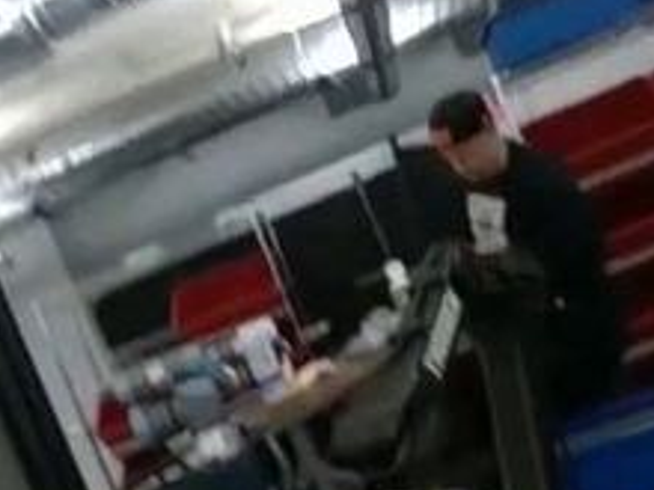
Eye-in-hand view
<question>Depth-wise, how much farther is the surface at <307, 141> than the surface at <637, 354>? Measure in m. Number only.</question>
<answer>1.09</answer>
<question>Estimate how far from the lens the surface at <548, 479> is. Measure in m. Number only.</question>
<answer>0.77</answer>
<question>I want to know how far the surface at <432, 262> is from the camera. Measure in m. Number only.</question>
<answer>0.85</answer>
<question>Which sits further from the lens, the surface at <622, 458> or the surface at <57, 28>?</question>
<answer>surface at <57, 28></answer>
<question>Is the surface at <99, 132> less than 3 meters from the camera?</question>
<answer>no</answer>
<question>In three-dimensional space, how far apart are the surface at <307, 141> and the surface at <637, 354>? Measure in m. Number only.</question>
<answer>1.86</answer>
